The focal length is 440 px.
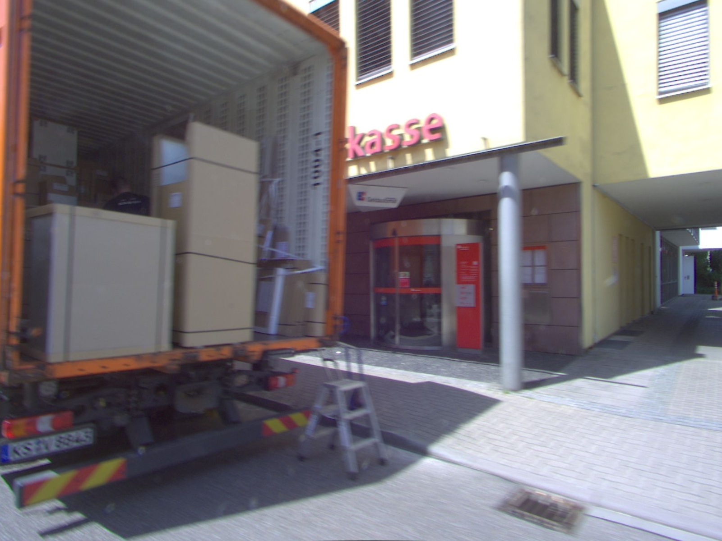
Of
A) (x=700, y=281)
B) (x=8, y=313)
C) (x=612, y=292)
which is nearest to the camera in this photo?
(x=8, y=313)

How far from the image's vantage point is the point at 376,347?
30.1ft

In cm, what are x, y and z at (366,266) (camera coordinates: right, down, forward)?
(14, -9, 1099)

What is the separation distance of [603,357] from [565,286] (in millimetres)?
1381

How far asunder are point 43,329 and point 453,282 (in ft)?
22.6

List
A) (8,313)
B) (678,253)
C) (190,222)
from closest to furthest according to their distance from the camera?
(8,313) < (190,222) < (678,253)

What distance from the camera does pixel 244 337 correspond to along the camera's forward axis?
11.9 ft

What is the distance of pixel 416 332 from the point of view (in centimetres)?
1128

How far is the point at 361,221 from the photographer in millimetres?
11128

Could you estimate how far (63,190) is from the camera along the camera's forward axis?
235 inches

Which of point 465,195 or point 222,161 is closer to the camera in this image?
point 222,161

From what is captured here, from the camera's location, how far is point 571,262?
26.1ft

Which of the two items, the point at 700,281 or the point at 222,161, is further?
the point at 700,281

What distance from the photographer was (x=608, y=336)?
9.47 metres

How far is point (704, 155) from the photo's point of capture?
24.8 ft

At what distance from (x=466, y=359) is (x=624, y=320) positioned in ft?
19.5

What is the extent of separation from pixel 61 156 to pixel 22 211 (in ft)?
16.4

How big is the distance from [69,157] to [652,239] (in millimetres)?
17628

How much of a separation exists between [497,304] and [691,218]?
9.37 meters

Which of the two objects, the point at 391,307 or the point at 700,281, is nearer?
the point at 391,307

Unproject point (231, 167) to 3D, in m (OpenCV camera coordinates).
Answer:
(-1.02, -0.78, 3.53)

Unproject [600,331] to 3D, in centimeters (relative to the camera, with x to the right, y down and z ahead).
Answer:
(483, 119, 883)

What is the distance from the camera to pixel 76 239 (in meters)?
2.70
